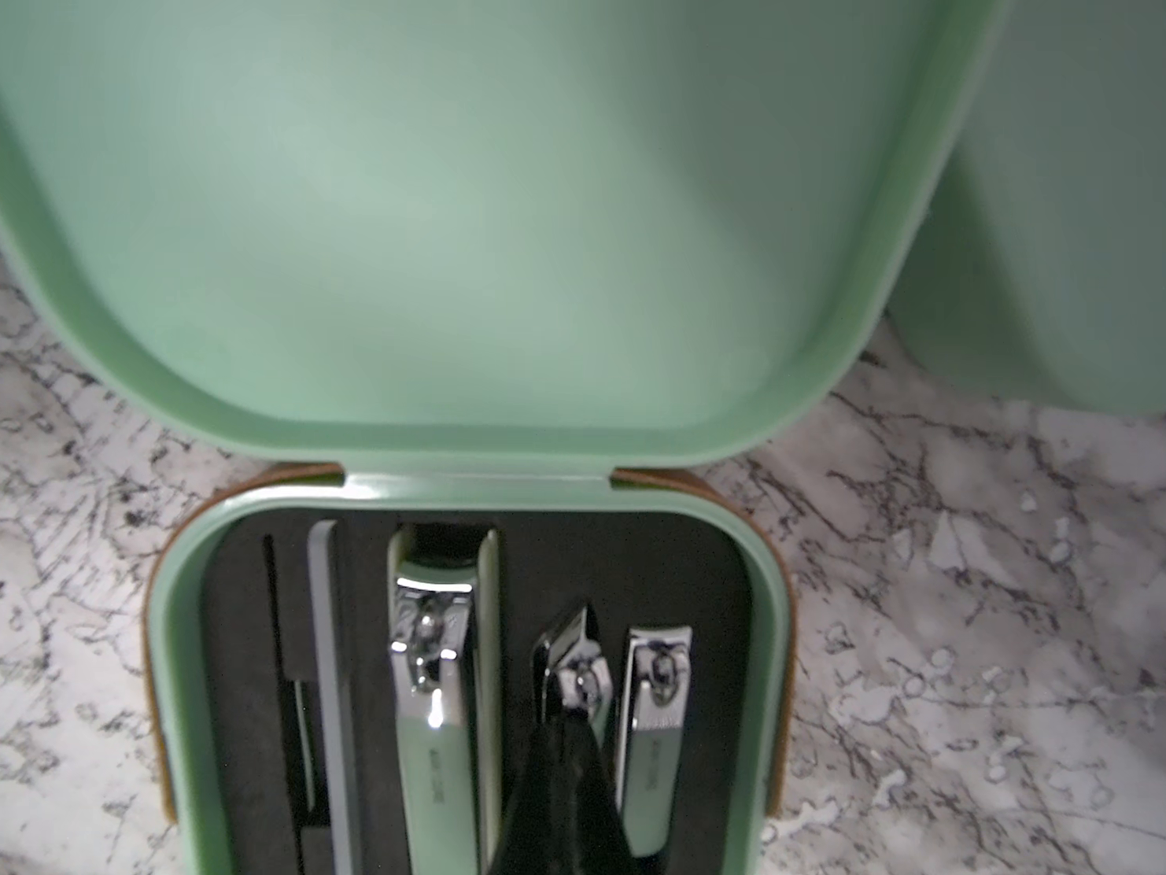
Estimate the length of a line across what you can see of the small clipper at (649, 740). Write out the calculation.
Actual span ≈ 1.3 cm
Endpoints: (616, 736), (681, 744)
Apparent span = sqrt((681 - 616)^2 + (744 - 736)^2) = 65 px
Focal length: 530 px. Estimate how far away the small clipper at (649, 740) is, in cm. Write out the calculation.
Depth = focal length * actual span / apparent span = 530 * 1.3 / 65 = 10.6 cm
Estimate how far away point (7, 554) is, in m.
0.102
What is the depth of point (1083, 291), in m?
0.077
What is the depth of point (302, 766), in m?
0.099
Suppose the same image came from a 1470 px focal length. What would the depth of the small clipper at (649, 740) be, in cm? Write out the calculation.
Depth = focal length * actual span / apparent span = 1470 * 1.3 / 65 = 29.4 cm
